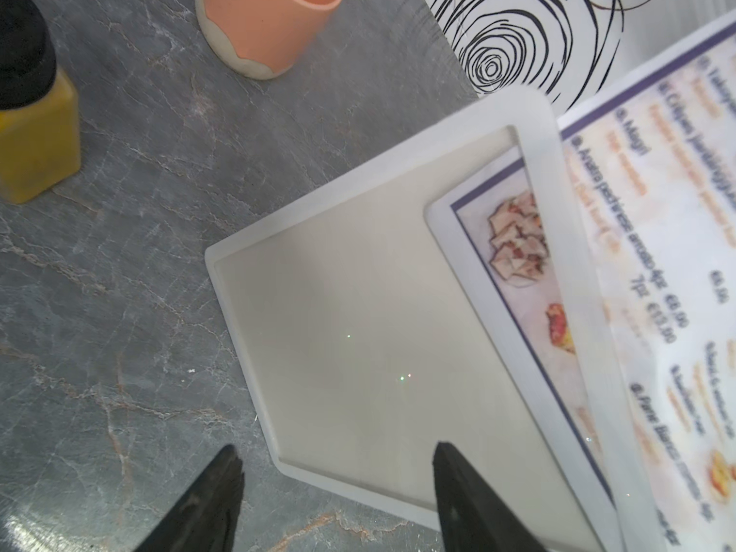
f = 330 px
Input: Would the DIM SUM INN menu seen at 683,146 need a longer hook than the orange mug seen at 263,11 to pull it in to the camera?
Output: No
Input: A robot reported the DIM SUM INN menu seen at 683,146 as the more distant object compared with the orange mug seen at 263,11. Was that report accurate?
Output: No
Input: From the camera's view, the DIM SUM INN menu seen at 683,146 is not on which side of the orange mug seen at 263,11: left or right?
Output: Left
Input: With y growing downward, would a filter keeping objects whose y is smaller than the y of the DIM SUM INN menu seen at 683,146 keep the orange mug seen at 263,11?
Output: Yes
